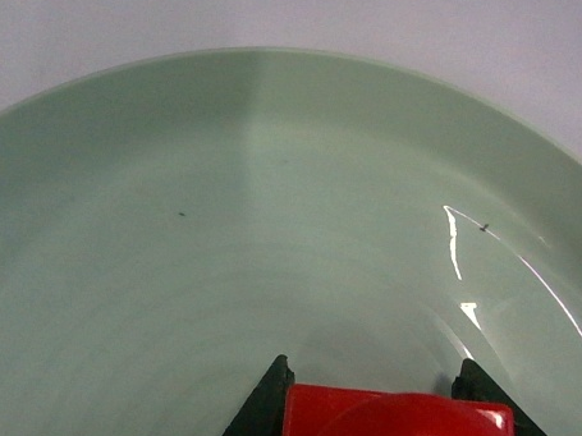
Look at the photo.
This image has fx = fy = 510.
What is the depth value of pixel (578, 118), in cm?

It's 13.6 cm away.

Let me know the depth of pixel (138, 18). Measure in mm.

Pixel (138, 18) sits about 156 mm away.

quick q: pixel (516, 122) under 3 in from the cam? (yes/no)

no

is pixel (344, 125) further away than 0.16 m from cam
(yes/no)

no

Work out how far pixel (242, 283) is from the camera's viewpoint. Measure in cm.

About 11.3 cm.

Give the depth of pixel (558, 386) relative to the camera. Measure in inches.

I'd say 4.0 in.

